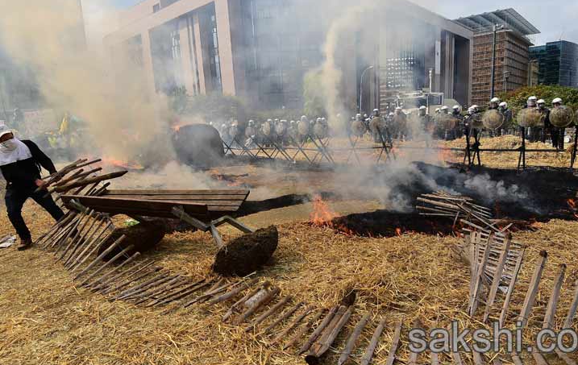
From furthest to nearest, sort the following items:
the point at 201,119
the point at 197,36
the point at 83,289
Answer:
the point at 197,36 → the point at 201,119 → the point at 83,289

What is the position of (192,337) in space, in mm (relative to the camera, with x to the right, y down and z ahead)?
(-793, 1265, 2928)

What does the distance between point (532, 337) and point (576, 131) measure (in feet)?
31.4

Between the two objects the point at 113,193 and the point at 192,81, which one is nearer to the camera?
the point at 113,193

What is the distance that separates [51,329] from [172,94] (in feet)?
137

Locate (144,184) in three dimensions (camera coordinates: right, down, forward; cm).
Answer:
(-424, 3, 1033)

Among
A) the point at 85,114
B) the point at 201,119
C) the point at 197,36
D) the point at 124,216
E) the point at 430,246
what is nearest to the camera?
the point at 430,246

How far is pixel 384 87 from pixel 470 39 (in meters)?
32.9

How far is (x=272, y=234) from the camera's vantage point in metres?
4.30

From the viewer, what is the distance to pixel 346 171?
1166cm

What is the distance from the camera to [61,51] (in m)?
12.4

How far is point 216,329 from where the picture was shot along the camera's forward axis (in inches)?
120

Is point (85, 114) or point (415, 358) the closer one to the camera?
point (415, 358)

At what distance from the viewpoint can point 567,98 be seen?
3521 centimetres

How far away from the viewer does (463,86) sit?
7525cm

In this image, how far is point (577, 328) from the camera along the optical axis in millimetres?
2767

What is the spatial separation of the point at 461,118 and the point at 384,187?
5.59 metres

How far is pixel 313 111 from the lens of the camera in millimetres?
37805

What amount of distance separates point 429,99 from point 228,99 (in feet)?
75.7

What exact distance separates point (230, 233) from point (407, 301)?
336cm

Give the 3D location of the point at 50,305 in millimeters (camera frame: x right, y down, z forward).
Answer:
(-2402, 1235, 3591)

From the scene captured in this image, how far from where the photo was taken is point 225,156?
16.5 meters

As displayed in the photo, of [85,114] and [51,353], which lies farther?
[85,114]
